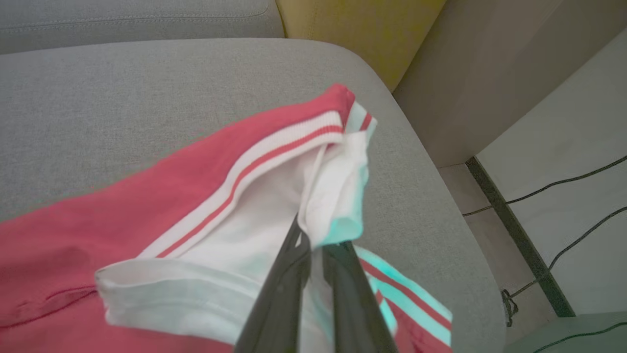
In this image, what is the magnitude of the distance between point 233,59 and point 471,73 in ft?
1.577

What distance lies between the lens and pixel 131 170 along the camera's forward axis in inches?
8.23

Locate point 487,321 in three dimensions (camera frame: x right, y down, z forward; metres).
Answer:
(0.154, 0.111, 0.209)

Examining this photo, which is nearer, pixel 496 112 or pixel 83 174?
pixel 83 174

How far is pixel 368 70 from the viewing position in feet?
1.258

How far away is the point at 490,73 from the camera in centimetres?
46.7

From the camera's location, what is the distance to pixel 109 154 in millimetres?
212

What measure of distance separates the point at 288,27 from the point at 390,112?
0.335 m

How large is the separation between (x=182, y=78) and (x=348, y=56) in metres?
0.259

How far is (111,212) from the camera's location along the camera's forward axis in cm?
16.2

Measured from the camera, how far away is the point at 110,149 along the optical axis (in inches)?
8.43

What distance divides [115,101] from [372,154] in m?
0.278

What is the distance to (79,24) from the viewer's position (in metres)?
0.360

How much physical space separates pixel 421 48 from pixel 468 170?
1.672 feet

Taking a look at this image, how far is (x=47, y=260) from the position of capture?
0.145m

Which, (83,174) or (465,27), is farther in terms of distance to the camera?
(465,27)

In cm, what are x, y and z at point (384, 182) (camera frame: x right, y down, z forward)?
(7.7, -1.6, 26.5)

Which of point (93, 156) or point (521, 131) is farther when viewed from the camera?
point (521, 131)

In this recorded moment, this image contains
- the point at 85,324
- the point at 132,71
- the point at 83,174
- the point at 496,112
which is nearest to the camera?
the point at 85,324

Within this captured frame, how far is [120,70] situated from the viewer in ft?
0.877

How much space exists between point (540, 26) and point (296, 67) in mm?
409

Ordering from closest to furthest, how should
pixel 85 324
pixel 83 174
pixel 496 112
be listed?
pixel 85 324
pixel 83 174
pixel 496 112

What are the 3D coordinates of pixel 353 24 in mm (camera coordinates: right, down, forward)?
(77, -334, 463)
